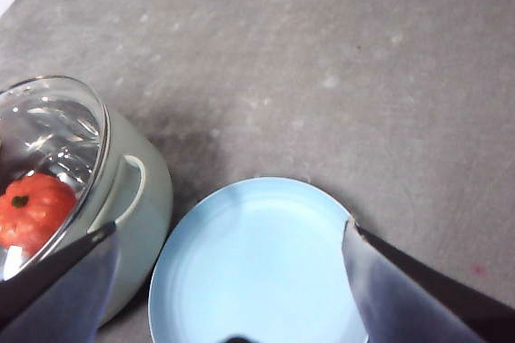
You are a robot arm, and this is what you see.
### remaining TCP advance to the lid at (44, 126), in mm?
303 mm forward.

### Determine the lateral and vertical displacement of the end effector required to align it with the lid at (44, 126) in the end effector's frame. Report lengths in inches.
To center the lid at (44, 126) on the tool axis, the gripper moves 7.8 in to the left and 2.4 in down.

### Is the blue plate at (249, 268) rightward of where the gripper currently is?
Yes

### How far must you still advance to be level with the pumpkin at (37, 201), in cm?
Something like 21.8 cm.

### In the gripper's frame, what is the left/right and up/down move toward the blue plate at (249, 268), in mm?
The sideways and vertical offset from the gripper's axis to the blue plate at (249, 268) is 17 mm to the right and 162 mm down.

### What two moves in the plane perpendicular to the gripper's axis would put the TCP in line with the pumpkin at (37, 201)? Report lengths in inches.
To center the pumpkin at (37, 201) on the tool axis, the gripper moves 6.9 in to the left and 4.1 in down.

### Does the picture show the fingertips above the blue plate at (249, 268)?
Yes.

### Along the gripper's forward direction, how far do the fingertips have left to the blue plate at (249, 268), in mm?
It's 196 mm.

